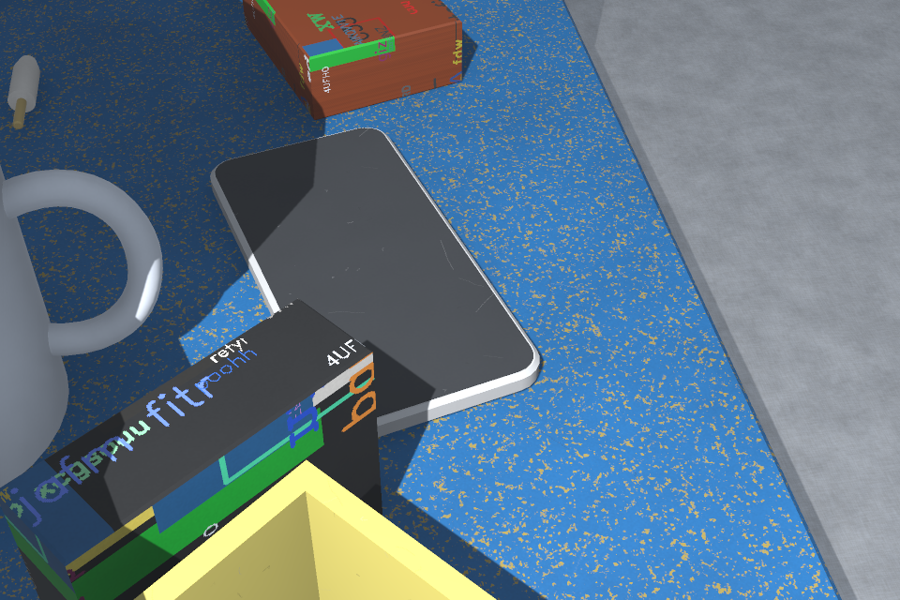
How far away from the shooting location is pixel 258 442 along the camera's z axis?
26.8 centimetres

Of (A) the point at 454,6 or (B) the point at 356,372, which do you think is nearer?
(B) the point at 356,372

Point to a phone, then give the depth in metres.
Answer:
[376, 271], 0.397 metres

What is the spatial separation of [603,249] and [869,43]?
1.923 meters

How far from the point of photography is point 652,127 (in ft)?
6.387

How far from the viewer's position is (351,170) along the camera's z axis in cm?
43.9

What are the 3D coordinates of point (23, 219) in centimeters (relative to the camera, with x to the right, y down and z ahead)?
(-15.6, -2.9, 43.0)

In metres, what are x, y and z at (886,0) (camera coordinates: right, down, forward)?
(0.844, -0.579, 2.264)

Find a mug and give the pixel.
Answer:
(26,317)

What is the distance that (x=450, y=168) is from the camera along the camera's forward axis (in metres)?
0.454

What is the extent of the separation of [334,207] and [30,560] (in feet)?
0.626

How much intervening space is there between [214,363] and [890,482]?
1.277m

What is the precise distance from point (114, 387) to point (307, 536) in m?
0.133

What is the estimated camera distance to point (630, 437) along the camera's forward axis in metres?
0.353

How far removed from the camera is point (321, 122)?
1.564ft

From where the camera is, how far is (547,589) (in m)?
0.314

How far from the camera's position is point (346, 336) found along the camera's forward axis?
0.287 meters

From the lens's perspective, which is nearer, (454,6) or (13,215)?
(13,215)

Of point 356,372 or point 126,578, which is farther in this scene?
point 356,372
